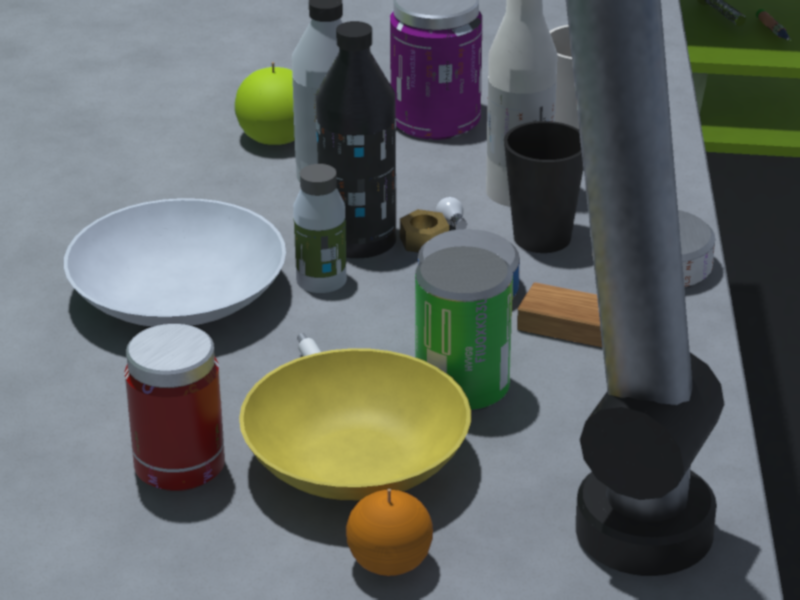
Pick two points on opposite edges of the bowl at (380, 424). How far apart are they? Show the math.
Physical span ≈ 16.8 cm
Edge pixels: (240, 424), (469, 424)
Span in pixels = 469 − 240 = 229 px
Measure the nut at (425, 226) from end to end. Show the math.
Physical span ≈ 4.4 cm
Edge pixels: (401, 239), (444, 217)
Span in pixels = √((444 − 401)² + (239 − 217)²) = 48 px
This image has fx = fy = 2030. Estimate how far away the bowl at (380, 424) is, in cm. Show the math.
Depth = focal length × physical span / span in pixels = 2030 × 16.8 / 229 = 148.9 cm
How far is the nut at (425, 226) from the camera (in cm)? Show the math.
Depth = focal length × physical span / span in pixels = 2030 × 4.4 / 48 = 186.1 cm
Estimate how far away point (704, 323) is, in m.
1.671
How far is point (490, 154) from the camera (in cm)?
181.6
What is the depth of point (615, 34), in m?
1.224
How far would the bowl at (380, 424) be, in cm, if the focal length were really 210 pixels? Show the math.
Depth = focal length × physical span / span in pixels = 210 × 16.8 / 229 = 15.4 cm
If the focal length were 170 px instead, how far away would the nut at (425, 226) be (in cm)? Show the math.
Depth = focal length × physical span / span in pixels = 170 × 4.4 / 48 = 15.6 cm
